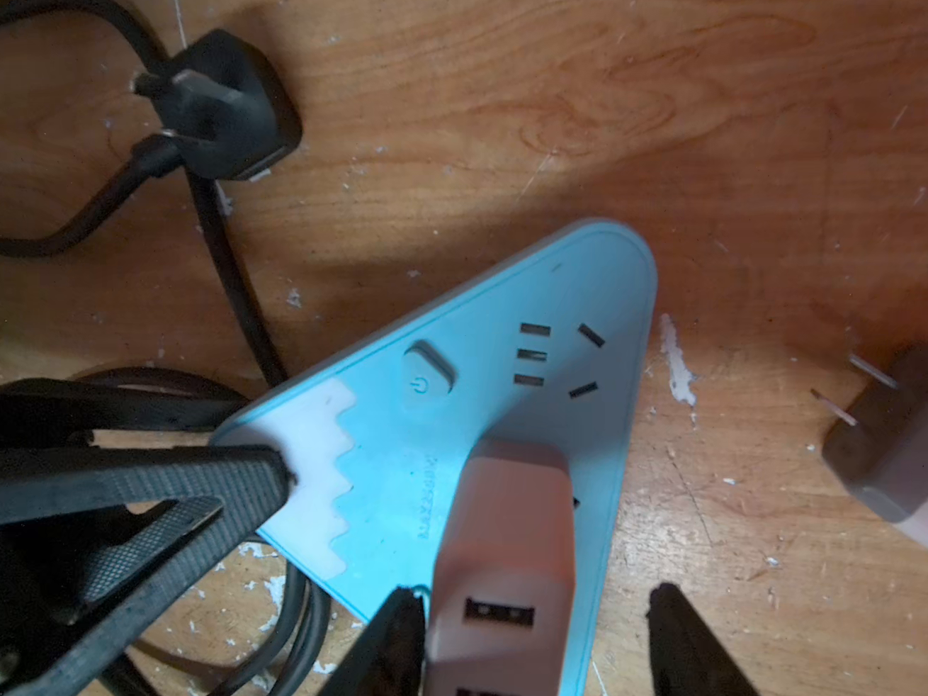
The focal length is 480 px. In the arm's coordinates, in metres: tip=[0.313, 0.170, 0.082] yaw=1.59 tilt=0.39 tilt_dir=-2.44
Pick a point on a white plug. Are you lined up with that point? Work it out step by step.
White plug: at (499, 550)
Going straight down, the gripper lands at: (536, 612)
Error right in the picture ~ -0.006 m
Error up in the picture ~ 0.016 m
Picture right, in the arm's axes = (cos(yaw), sin(yaw)) = (cos(1.59), sin(1.59)) = (-0.019, 1.000)
Picture up, in the arm's axes = (-sin(yaw), cos(yaw)) = (-1.000, -0.019)
Move = error right * picture right + error up * picture up = -0.006 * (-0.019, 1.000) + 0.016 * (-1.000, -0.019) = (-0.016, -0.006) m
Goal = tip + move = (0.313, 0.170) + (-0.016, -0.006) = (0.297, 0.164) m
Distance to move = sqrt((-0.016)**2 + (-0.006)**2) = 0.017 m
Lined up (within 0.02 m)? 0.017 < 0.02, so yes
